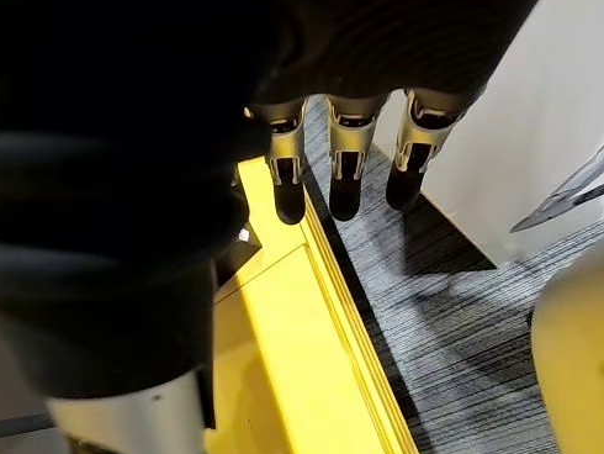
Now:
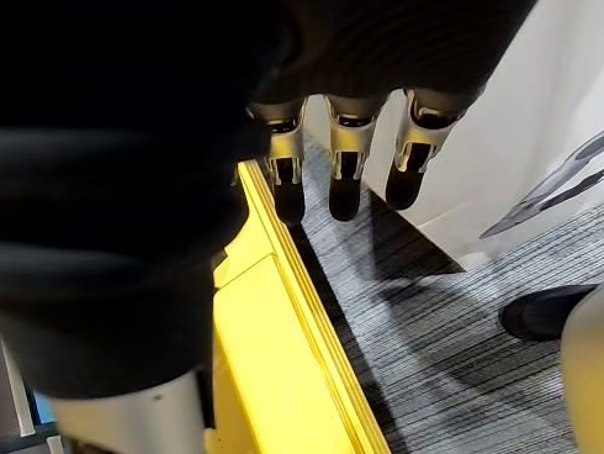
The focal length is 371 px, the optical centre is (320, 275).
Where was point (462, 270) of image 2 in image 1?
[494, 267]
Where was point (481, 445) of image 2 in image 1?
[506, 444]
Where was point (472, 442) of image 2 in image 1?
[497, 439]
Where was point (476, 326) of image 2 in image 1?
[506, 323]
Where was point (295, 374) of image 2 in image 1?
[323, 360]
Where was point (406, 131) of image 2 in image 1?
on the gripper
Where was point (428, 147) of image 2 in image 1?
on the gripper
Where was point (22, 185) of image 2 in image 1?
on the gripper
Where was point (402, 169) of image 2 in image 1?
on the gripper
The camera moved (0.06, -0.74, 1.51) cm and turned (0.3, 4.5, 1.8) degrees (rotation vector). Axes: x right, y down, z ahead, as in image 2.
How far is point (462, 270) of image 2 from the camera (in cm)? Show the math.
In image 1: (494, 267)
Lens distortion: small
With the camera's turn undone = (494, 267) rotated by (-0.3, -4.5, -1.8) degrees = (459, 264)
Shift in y = 264 - 270 = -6 px, too small to triangulate
Estimated depth ~ 51.8 cm
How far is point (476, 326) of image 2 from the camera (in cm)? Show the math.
In image 1: (506, 323)
Lens distortion: small
With the camera's turn undone = (506, 323) rotated by (-0.3, -4.5, -1.8) degrees = (472, 318)
Shift in y = 318 - 326 = -8 px, too small to triangulate
Estimated depth ~ 50.9 cm
